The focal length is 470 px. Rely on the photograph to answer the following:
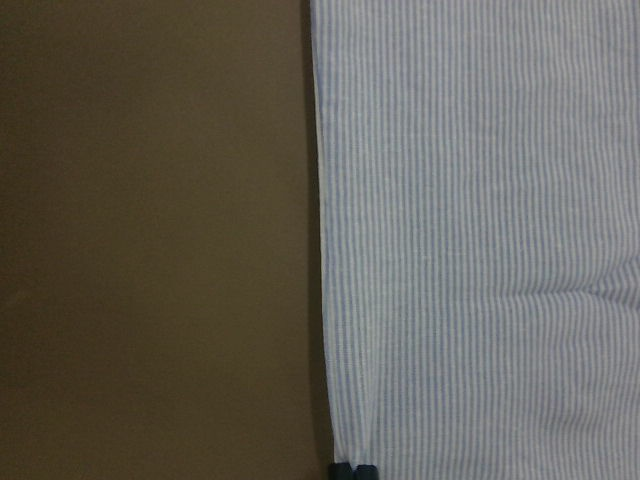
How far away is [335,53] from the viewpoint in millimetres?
155

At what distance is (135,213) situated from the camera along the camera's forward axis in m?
0.14

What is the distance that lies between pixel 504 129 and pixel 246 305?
4.24 inches

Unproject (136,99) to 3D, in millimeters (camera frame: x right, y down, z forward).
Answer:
(-58, -45, 146)

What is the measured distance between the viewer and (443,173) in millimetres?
159

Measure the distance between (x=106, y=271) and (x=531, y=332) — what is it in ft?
0.46

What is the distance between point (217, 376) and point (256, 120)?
8.3 centimetres

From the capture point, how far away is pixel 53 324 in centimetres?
14.1

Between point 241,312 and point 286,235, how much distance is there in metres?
0.03

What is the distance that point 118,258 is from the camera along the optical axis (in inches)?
5.67

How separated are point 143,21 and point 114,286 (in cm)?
8.4

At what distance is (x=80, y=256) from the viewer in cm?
14.2

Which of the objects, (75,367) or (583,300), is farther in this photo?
(583,300)

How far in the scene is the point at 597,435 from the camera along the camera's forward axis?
164 mm

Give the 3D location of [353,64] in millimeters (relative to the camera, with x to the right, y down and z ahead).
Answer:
(11, -60, 156)

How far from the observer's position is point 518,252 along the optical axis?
0.16m

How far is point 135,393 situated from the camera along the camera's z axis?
143 mm

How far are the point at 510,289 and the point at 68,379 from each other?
146 millimetres

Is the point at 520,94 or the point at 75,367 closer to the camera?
the point at 75,367

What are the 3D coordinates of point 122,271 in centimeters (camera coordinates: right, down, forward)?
(-6.1, 0.9, 14.4)
